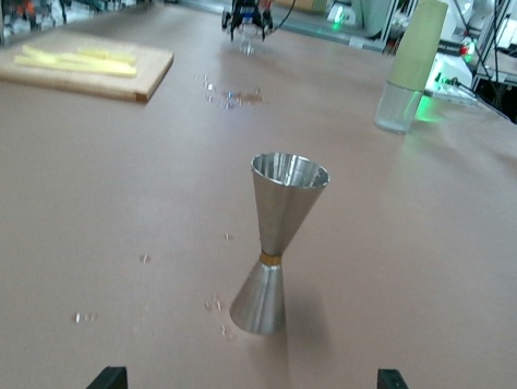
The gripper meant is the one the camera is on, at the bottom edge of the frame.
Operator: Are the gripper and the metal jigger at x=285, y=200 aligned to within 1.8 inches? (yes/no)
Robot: no
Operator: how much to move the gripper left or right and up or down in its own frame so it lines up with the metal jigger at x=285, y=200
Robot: It's 12 millimeters right and 65 millimeters up in the gripper's frame.
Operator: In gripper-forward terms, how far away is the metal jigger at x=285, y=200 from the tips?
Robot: Around 77 millimeters forward.
